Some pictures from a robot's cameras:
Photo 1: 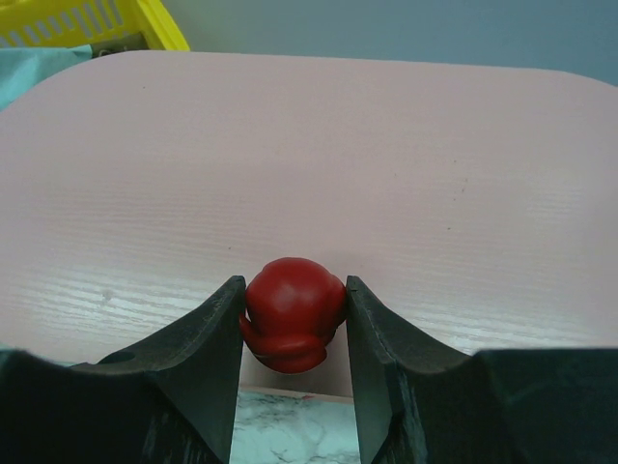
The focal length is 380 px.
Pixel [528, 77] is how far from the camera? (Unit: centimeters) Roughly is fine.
About 21 cm.
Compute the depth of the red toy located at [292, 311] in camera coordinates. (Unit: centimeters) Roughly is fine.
Maybe 12 cm.
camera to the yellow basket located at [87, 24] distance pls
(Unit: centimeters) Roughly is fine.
Looks like 51 cm.
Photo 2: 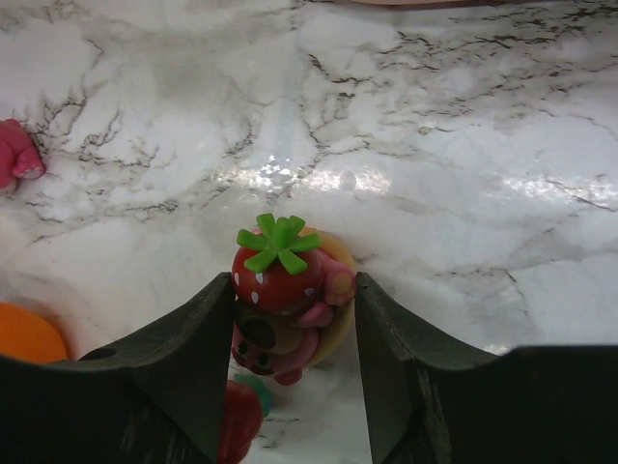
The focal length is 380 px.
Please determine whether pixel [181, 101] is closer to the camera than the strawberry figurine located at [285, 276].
No.
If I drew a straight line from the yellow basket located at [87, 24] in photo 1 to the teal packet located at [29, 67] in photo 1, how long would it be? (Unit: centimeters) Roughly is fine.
Looks like 12 cm.
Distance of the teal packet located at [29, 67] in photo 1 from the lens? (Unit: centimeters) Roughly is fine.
The camera is 43 cm from the teal packet located at [29, 67] in photo 1.
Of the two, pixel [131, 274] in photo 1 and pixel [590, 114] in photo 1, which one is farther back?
I'd go with pixel [590, 114] in photo 1.
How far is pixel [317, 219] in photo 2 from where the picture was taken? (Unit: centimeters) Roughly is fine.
17 cm.
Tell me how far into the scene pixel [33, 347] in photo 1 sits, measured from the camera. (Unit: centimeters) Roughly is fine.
The depth is 16 cm.
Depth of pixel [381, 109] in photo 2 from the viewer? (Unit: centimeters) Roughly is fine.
It's roughly 16 cm from the lens.
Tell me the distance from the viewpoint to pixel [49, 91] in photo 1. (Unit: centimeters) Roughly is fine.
I'd estimate 22 cm.
